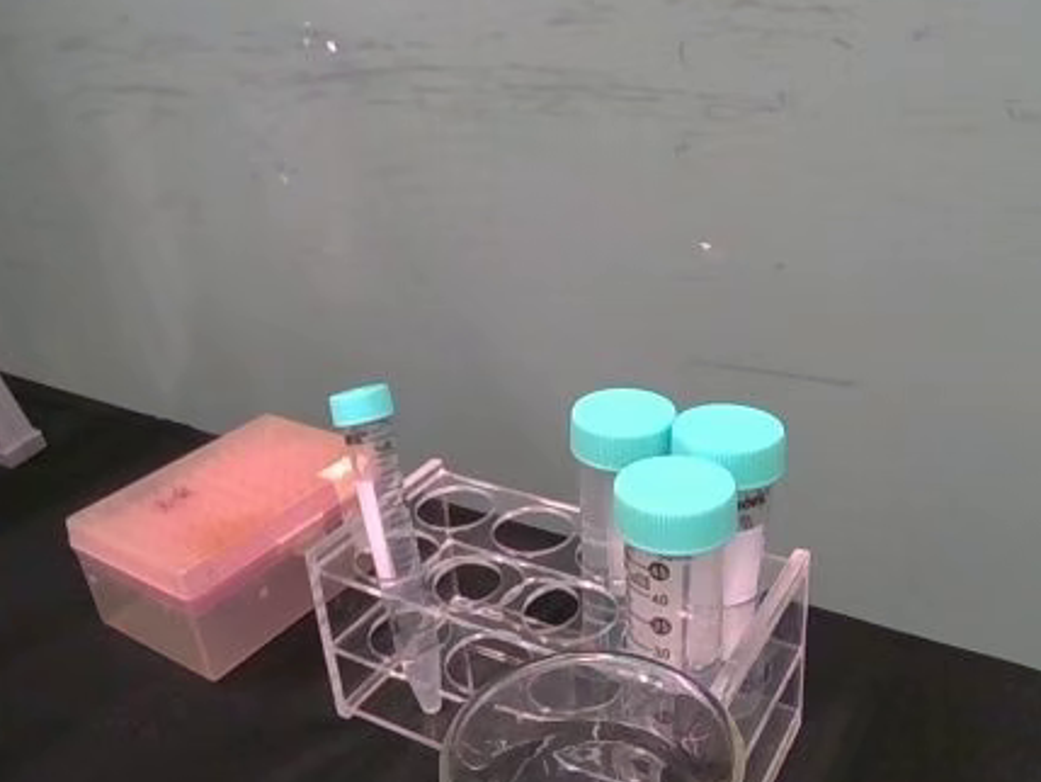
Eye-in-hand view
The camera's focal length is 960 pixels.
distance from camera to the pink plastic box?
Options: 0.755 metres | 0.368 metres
0.368 metres
